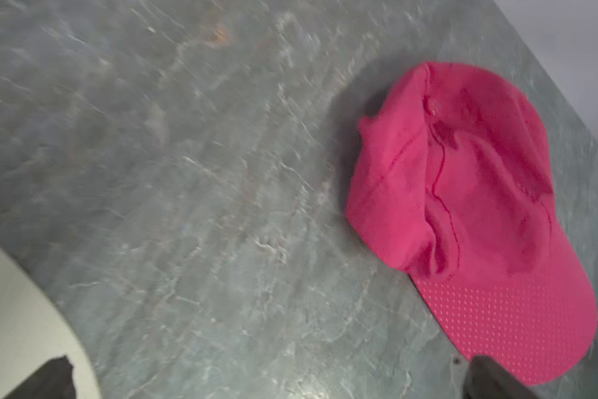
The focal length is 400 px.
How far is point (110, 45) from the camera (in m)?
0.245
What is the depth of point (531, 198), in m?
0.283
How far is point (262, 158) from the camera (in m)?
0.265
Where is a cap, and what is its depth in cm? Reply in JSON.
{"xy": [449, 206], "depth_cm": 28.6}
